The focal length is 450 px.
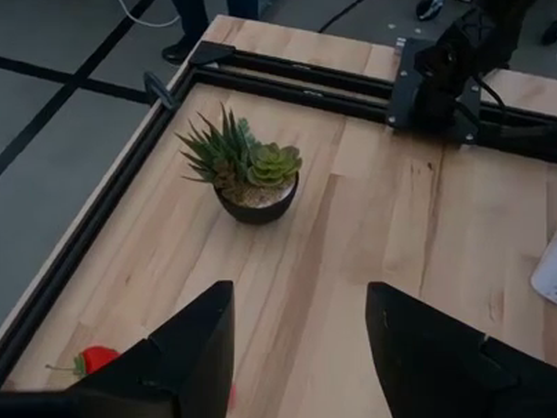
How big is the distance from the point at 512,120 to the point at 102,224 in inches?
22.85

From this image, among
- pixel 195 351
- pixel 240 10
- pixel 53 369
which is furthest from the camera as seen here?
pixel 240 10

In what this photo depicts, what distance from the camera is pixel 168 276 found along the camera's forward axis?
514mm

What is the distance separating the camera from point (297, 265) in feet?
1.730

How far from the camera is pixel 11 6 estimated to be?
7.947 feet

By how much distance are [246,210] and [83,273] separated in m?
0.206

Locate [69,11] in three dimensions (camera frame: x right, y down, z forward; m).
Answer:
(-1.130, -1.063, 2.398)

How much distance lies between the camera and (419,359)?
7.8cm

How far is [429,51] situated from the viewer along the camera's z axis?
57.5cm

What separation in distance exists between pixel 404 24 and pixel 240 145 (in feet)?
7.162

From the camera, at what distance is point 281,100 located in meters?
0.695

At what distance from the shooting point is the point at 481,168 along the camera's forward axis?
619 millimetres

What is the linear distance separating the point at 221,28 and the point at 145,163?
329 millimetres

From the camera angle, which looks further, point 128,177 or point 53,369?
point 128,177

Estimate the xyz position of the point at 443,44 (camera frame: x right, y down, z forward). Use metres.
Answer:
(0.197, -0.197, 0.552)

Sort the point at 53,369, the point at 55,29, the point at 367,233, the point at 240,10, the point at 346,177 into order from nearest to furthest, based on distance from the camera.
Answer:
1. the point at 53,369
2. the point at 367,233
3. the point at 346,177
4. the point at 240,10
5. the point at 55,29

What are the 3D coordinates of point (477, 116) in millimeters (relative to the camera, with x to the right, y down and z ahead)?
(275, -127, 633)

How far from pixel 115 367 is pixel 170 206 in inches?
20.68

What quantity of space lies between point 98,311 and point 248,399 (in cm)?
19.4

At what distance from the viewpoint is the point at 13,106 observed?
1.947 metres

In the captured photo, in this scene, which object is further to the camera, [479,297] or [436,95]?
[436,95]

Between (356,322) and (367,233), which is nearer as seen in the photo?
(356,322)

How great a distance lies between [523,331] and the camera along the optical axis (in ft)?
1.590
